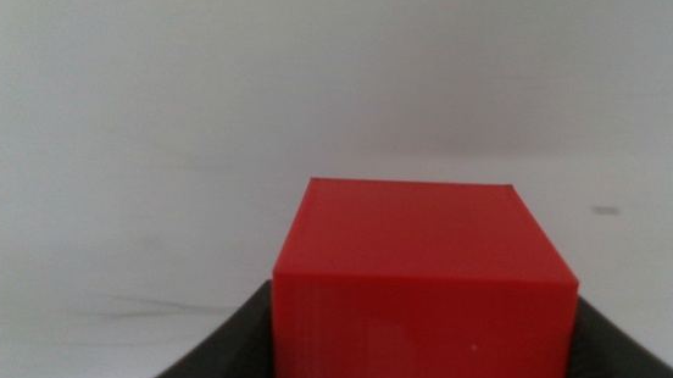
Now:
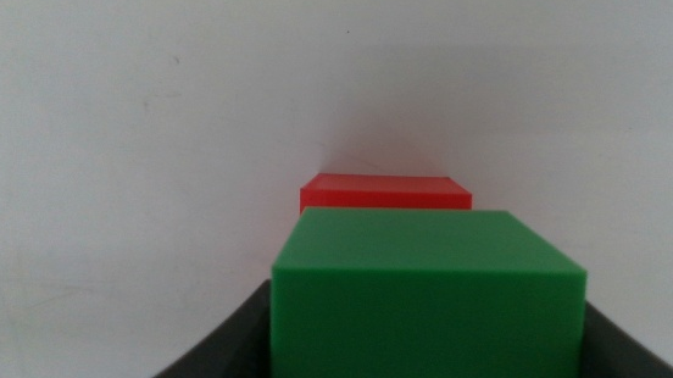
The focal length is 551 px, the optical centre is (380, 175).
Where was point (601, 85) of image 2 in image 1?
[434, 59]
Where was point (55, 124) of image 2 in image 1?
out of view
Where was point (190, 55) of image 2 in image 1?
out of view
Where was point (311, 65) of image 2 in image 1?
[111, 44]
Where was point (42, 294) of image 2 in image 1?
out of view
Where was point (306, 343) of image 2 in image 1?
moved
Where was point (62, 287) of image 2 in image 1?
out of view
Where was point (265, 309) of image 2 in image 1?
on the gripper
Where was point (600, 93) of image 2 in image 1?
[433, 67]
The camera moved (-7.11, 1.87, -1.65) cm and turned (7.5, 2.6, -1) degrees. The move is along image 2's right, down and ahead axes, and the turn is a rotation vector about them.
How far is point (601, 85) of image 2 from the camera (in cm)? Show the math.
In image 1: (434, 59)
Lens distortion: small
With the camera's turn undone = (434, 59) rotated by (-7.5, -2.6, 1) degrees = (409, 134)
Shift in x = 409 − 601 = -192 px
Pixels from centre = 409 − 380 = 29 px
Depth = (focal length × move right − pixels from centre × move ahead) ÷ shift = (551 × (-7.11) − 29 × (-1.65)) ÷ (-192) = (-3917.61 − (-47.85)) ÷ (-192) = -3869.76 ÷ (-192) = 20.2 cm
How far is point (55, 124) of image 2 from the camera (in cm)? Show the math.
In image 1: out of view, so can't triangulate
Estimated depth ≈ 20.1 cm
